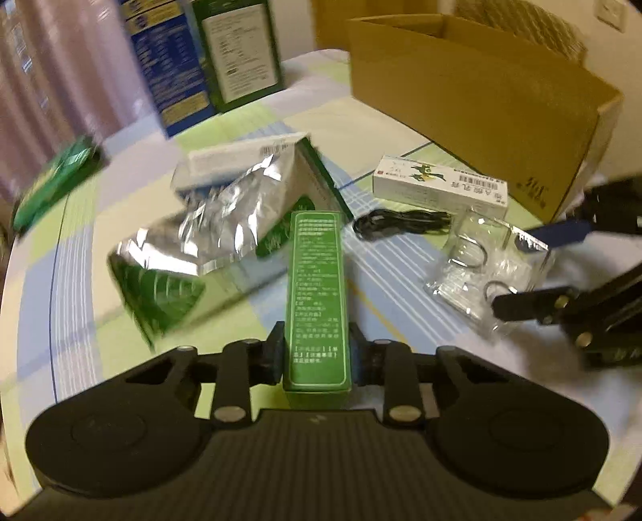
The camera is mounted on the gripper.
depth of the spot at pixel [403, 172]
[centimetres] 25.7 cm
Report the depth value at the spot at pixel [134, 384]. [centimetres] 6.4 cm
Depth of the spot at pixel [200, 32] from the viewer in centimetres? 31.1 cm
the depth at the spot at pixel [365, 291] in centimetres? 21.7 cm
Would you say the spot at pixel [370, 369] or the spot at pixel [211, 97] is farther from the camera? the spot at pixel [211, 97]
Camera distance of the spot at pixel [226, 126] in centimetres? 39.7 cm
